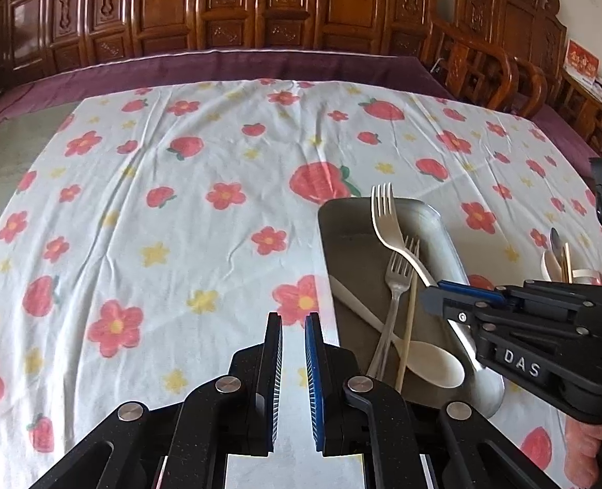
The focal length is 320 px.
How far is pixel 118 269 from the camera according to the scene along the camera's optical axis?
276 mm

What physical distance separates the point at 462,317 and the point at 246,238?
0.707 feet

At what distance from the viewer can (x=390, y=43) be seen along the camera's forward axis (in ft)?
3.371

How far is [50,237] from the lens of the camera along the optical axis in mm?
289

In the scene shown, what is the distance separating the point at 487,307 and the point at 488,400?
0.102 meters

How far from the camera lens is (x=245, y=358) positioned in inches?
3.70

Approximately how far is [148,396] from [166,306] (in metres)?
0.082

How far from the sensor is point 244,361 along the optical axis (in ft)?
0.305

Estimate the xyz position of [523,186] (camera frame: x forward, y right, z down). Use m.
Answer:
(0.432, 0.374, -0.097)

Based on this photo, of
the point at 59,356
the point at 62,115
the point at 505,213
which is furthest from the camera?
the point at 62,115

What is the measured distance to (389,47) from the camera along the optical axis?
1.040 metres

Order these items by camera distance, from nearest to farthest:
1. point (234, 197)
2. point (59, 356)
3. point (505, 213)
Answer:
point (59, 356)
point (234, 197)
point (505, 213)

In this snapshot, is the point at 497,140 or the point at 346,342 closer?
the point at 346,342

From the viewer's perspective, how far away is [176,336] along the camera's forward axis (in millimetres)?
244

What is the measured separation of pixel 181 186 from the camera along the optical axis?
1.157 ft

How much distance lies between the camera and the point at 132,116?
0.451m

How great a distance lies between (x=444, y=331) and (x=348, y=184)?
203mm

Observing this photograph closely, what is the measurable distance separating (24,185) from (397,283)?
52.6 centimetres

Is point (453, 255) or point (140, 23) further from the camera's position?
point (140, 23)

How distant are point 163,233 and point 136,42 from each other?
110.5 cm

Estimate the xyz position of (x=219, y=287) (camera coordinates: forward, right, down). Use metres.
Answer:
(0.277, -0.073, 0.038)

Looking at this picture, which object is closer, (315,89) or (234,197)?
(234,197)

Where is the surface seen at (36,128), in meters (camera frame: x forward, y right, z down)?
(0.437, -0.523, -0.231)
